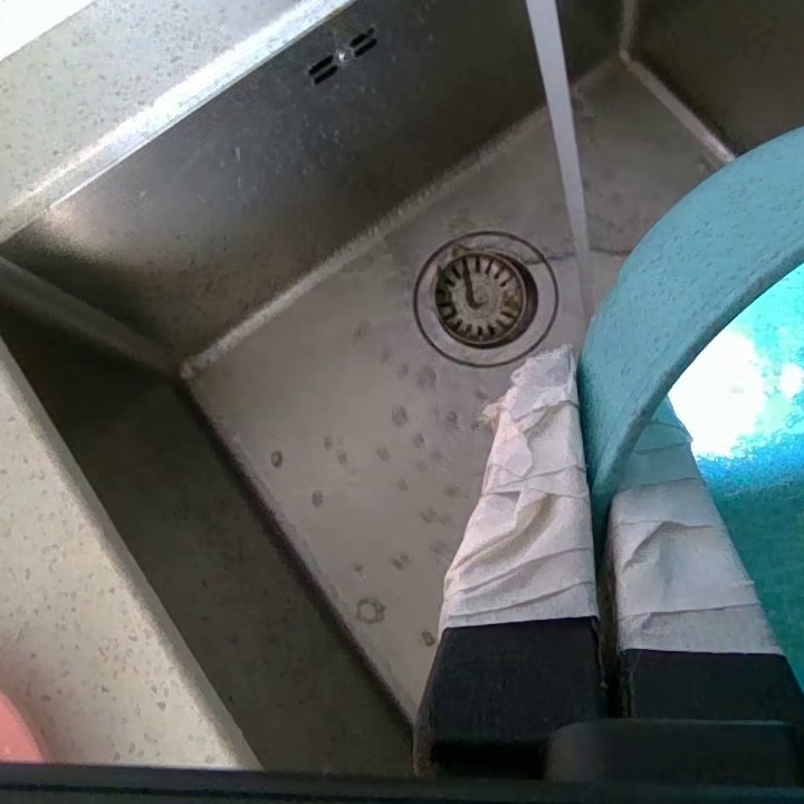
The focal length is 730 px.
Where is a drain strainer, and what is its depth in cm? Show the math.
Pixel: (486, 292)
Opposite edges: (414, 299), (556, 299)
Span in pixels = 556 - 414 = 142 px
True span ≈ 11.2 cm
Depth = focal length × true span / span in pixels = 730 × 11.2 / 142 = 57.6 cm
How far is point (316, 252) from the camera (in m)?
0.573
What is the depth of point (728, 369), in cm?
15.9
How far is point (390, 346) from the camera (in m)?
0.570
